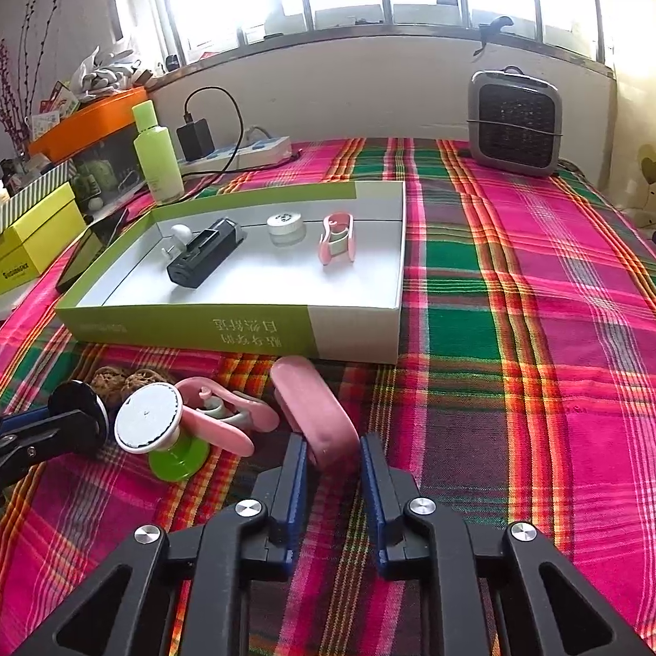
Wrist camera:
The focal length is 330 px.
Horizontally in the image, the small grey heater is, relative to the pink clip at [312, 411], to the right.
Left/right direction to push the green-and-white box at [262, 313] to the small grey heater: right.
In this shot, the vertical image direction of the small grey heater with respect to the pink clip is up.
the depth move for the small grey heater to reach the pink clip, relative to the camera, is closer
the green-and-white box at [262, 313] is the destination; in depth from the camera, the small grey heater goes closer
